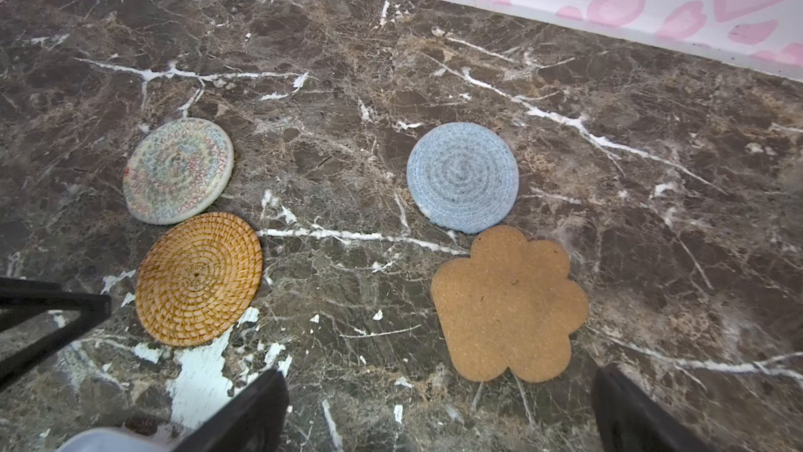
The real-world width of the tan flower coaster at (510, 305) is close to 0.116 meters.
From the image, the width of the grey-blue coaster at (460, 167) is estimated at 0.106 meters.
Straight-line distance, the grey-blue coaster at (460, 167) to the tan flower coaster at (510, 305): 0.124 meters.
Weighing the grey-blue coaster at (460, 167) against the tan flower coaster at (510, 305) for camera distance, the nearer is the tan flower coaster.
